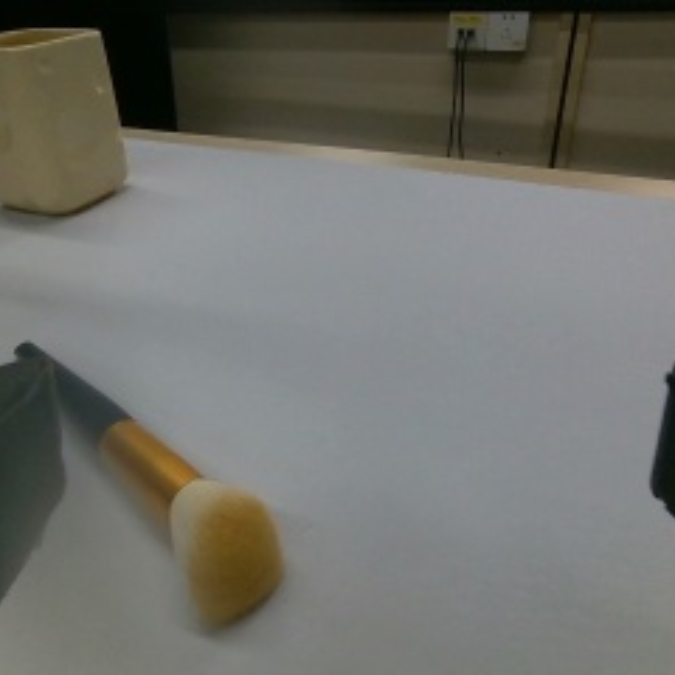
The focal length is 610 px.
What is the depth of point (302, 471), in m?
0.207
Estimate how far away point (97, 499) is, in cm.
20.1
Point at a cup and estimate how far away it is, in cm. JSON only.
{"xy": [29, 77], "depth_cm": 36.6}
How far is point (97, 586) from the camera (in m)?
0.173
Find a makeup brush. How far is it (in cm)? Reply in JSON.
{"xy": [215, 516], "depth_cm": 15.9}
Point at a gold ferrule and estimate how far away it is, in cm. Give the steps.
Pixel: (153, 471)
Edges: (129, 485), (167, 447)
Size in the image = sqrt((167 - 129)^2 + (485 - 447)^2) = 54 px
Physical size ≈ 1.7 cm
Distance from the camera = focal length * physical size / size in the image = 610 * 1.7 / 54 = 19.2 cm
